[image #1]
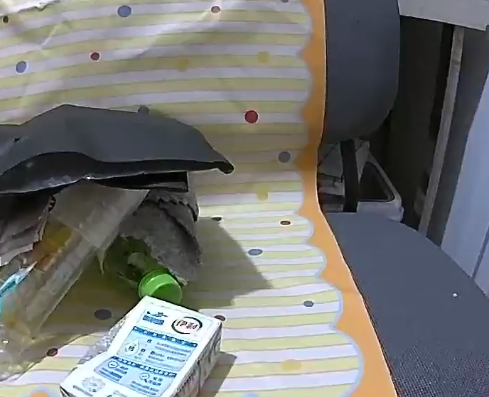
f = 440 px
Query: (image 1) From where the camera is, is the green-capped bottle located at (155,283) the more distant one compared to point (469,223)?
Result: no
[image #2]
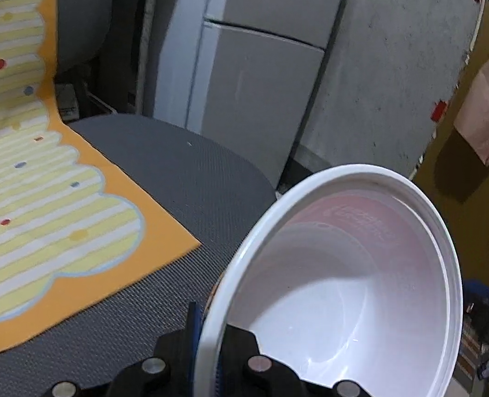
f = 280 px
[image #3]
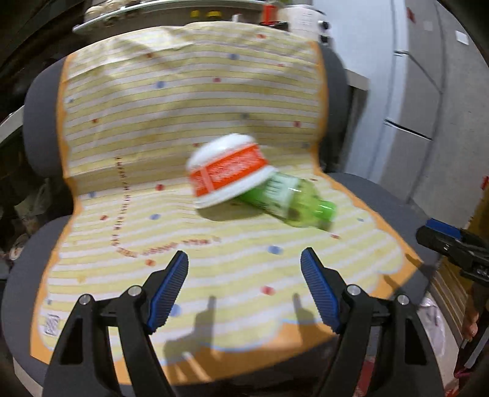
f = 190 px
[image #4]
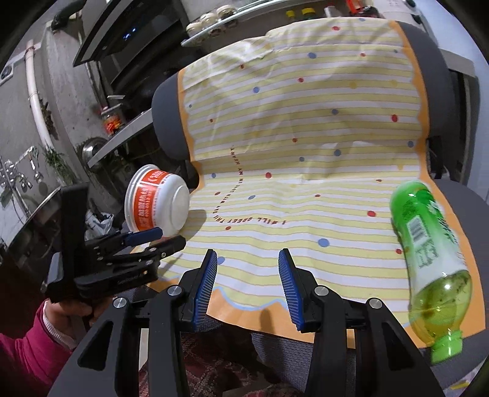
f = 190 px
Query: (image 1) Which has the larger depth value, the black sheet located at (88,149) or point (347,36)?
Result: point (347,36)
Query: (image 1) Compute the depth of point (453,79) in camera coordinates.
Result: 61 centimetres
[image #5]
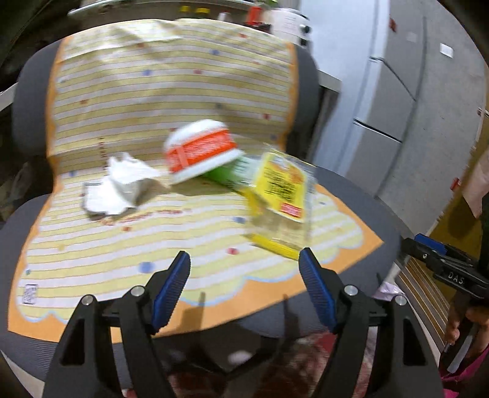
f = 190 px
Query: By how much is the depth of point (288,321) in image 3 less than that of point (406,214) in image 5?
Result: 68 centimetres
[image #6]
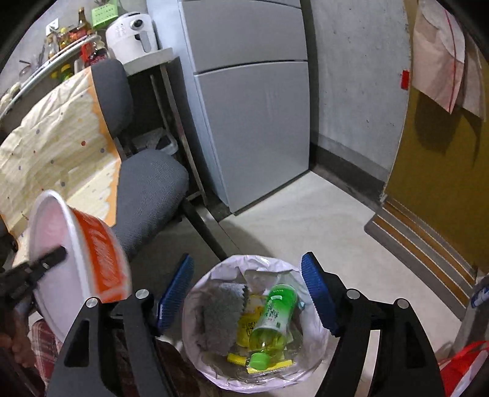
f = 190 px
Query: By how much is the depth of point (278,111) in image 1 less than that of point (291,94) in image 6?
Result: 14 centimetres
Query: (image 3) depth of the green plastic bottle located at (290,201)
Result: 25 centimetres
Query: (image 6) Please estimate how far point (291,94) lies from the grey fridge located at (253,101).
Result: 20 centimetres
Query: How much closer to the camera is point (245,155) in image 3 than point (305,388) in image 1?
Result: 4 centimetres
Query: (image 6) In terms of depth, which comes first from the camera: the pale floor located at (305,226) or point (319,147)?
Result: the pale floor located at (305,226)
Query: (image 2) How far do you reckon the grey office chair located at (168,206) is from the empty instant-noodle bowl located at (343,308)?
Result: 16 centimetres
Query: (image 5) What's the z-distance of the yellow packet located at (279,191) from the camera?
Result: 26 centimetres
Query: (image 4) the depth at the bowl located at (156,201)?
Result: 28 centimetres
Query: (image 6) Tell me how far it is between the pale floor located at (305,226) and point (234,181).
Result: 35 centimetres
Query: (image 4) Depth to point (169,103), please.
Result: 46 centimetres
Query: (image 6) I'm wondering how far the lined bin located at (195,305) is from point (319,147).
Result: 95 centimetres
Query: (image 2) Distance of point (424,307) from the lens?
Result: 13 centimetres
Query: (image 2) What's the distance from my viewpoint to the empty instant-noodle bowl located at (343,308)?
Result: 15 centimetres
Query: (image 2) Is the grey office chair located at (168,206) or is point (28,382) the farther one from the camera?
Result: the grey office chair located at (168,206)
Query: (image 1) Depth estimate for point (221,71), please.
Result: 49 centimetres
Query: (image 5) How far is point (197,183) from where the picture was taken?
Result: 32 centimetres
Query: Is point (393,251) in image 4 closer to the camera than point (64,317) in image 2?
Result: no
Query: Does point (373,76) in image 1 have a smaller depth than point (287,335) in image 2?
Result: no
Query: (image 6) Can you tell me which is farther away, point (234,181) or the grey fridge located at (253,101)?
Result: point (234,181)
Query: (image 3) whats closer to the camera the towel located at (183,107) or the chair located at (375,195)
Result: the towel
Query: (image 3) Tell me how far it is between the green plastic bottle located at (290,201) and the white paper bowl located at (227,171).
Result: 9 centimetres
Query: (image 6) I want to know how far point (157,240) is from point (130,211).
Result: 63 centimetres
